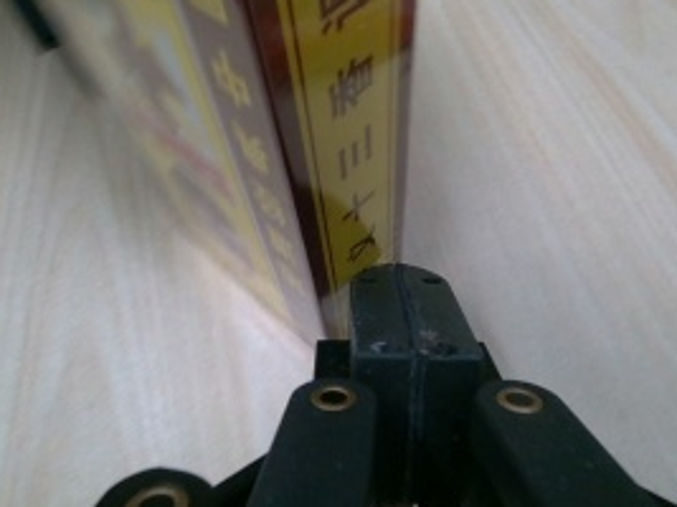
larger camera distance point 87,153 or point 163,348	point 87,153
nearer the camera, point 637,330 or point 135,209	point 637,330
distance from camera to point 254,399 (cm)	11.9
